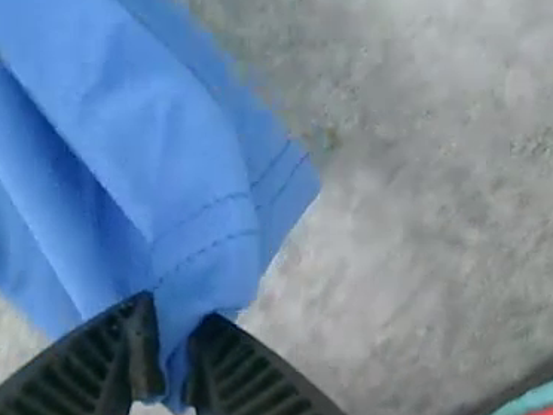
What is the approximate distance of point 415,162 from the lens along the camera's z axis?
26.0cm

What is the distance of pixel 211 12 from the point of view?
0.232 metres

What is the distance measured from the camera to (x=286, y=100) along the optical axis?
9.62 inches

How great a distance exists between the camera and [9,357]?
0.807 feet

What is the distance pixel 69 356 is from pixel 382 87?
0.577 feet

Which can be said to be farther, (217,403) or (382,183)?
(382,183)

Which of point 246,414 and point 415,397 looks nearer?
point 246,414

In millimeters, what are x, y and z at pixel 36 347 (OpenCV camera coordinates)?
(-91, 53, 247)

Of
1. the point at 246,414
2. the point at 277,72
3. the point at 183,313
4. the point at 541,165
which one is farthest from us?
the point at 541,165

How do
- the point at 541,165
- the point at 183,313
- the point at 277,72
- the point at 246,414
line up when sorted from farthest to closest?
the point at 541,165
the point at 277,72
the point at 183,313
the point at 246,414

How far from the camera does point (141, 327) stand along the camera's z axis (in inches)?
4.72

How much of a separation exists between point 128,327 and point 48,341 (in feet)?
0.472

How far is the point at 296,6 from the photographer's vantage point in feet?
0.779

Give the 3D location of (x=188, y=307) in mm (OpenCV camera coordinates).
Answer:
(-17, 19, 128)

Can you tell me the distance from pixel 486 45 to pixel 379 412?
152 mm

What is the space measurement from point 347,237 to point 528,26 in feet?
0.334

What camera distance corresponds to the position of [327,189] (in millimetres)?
256

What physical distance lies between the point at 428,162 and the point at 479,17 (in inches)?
2.18

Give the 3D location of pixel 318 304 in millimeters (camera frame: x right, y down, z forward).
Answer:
(17, 38, 266)

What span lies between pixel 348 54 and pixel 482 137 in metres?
0.062

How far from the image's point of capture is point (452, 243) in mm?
271

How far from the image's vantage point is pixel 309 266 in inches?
10.30

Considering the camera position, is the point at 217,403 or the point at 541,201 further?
the point at 541,201
